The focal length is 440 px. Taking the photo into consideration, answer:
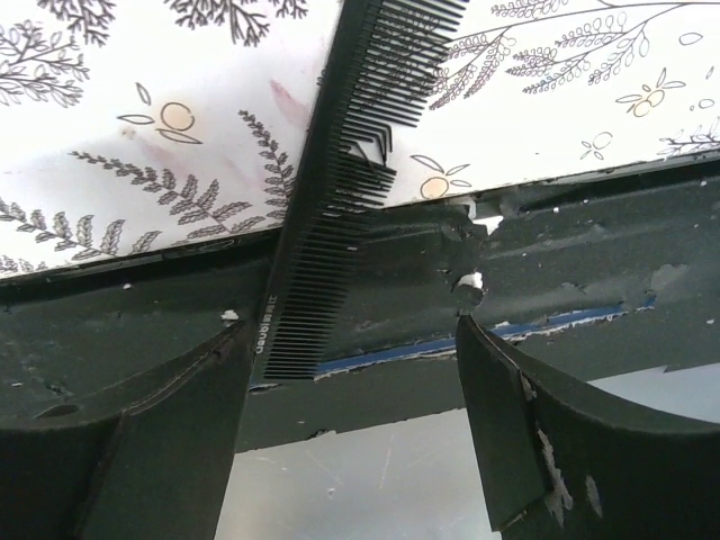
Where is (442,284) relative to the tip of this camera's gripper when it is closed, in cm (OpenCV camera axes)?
(3.2, -1.6, 1.7)

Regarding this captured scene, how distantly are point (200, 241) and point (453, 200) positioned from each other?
3.14 inches

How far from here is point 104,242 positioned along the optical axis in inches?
5.04

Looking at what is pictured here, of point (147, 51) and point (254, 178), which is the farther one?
point (254, 178)

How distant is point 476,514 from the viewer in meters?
0.35

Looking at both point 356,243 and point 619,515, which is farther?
point 356,243

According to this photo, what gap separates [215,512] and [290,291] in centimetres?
7.2

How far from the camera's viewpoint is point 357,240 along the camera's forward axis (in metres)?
0.15

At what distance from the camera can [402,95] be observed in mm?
113

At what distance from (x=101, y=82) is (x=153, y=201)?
1.28 inches

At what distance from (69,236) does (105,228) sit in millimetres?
11

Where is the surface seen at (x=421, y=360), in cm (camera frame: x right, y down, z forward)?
(2.6, 3.7, 19.2)

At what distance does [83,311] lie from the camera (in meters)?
0.15

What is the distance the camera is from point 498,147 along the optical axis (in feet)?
0.42

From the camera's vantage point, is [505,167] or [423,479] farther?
[423,479]

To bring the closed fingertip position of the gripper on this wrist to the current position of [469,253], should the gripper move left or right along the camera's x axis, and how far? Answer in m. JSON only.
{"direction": "right", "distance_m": 0.040}

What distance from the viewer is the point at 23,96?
0.325 ft

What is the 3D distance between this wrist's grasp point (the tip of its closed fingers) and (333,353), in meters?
0.04

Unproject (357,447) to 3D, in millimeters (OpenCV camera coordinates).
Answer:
(-2, 94, 240)

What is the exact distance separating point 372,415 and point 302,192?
0.13m

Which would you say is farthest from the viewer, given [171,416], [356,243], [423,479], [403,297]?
[423,479]

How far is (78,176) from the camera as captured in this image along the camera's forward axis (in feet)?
0.37

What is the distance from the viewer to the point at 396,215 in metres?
0.14

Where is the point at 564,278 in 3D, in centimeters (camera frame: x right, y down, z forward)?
(8.1, 0.1, 17.5)

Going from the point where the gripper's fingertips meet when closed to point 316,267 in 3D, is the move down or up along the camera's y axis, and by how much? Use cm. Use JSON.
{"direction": "up", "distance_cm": 2.2}

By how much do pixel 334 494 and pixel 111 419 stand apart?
24.4 cm

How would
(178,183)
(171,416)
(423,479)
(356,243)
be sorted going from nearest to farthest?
1. (171,416)
2. (178,183)
3. (356,243)
4. (423,479)
